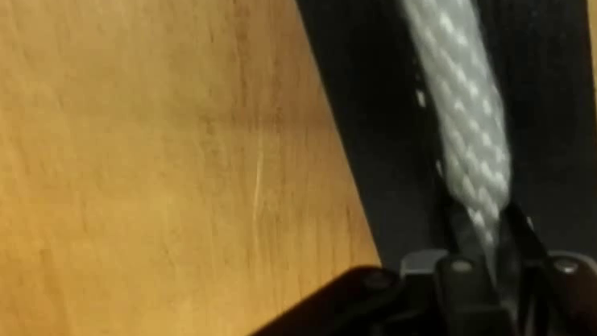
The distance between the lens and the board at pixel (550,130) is 16 cm.
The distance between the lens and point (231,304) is 26 cm.
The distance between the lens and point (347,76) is 15 cm.
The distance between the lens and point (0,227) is 24 cm.
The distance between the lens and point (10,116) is 22 cm.
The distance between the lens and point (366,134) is 16 cm.
